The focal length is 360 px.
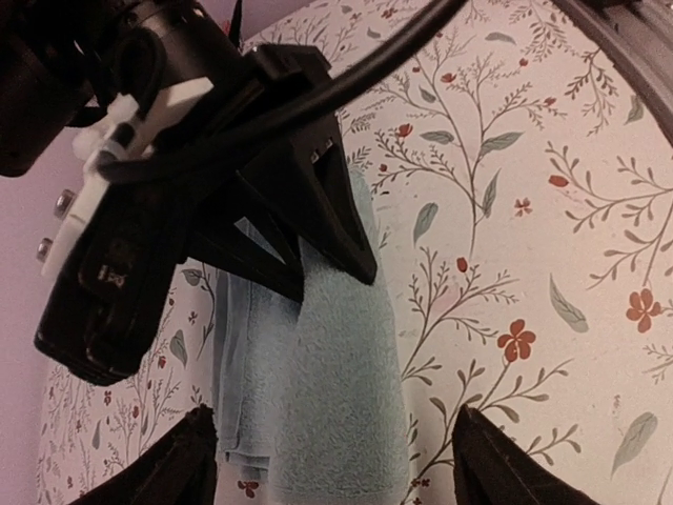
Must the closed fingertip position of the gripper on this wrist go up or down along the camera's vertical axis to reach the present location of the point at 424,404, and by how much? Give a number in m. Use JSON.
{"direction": "down", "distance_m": 0.022}

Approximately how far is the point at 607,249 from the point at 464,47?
0.621 feet

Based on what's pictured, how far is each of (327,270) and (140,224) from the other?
9.6cm

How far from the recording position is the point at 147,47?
0.104 metres

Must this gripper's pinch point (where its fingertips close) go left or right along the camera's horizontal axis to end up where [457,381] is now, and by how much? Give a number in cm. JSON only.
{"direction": "right", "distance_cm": 5.7}

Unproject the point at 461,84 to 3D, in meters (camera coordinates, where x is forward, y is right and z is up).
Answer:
(0.224, 0.090, 0.114)

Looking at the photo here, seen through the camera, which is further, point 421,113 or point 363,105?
point 363,105

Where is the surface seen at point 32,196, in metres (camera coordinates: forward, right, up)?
(0.452, -0.507, 0.085)

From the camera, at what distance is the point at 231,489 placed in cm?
18.0

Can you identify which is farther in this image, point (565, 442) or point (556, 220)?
point (556, 220)

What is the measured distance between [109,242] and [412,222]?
0.533 ft

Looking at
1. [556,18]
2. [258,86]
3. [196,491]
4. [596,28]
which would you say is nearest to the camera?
[196,491]

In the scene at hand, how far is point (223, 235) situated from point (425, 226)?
10.8 centimetres

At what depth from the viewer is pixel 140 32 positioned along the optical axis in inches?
4.09

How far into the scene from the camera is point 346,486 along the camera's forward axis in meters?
0.113

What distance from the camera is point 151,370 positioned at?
26.2cm

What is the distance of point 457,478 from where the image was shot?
0.276 ft

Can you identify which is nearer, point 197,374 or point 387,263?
point 387,263

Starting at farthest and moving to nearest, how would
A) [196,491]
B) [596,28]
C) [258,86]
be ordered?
[596,28] → [258,86] → [196,491]

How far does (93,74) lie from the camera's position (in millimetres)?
120

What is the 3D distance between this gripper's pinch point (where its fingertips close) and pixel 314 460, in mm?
39

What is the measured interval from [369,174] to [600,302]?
0.158 meters

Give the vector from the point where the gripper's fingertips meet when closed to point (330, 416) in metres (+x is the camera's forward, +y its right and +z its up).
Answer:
(0.032, -0.001, -0.012)

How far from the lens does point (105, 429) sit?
266 millimetres

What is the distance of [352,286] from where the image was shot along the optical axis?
15.4cm

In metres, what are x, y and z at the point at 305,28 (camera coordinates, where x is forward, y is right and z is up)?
(0.388, -0.035, 0.270)

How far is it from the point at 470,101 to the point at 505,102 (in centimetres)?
2.4
